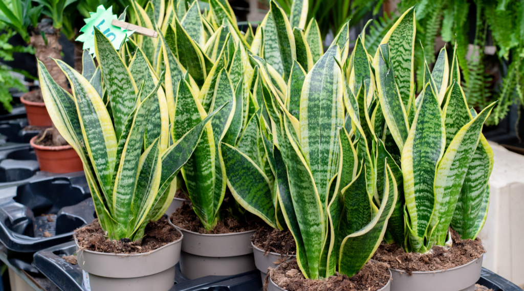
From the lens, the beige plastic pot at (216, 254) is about 0.802m away.
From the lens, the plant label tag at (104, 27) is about 0.792m away.
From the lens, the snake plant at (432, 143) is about 0.685m away.
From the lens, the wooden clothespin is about 0.788m away.
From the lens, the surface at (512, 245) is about 1.133m away.
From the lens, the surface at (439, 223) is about 0.706m away.
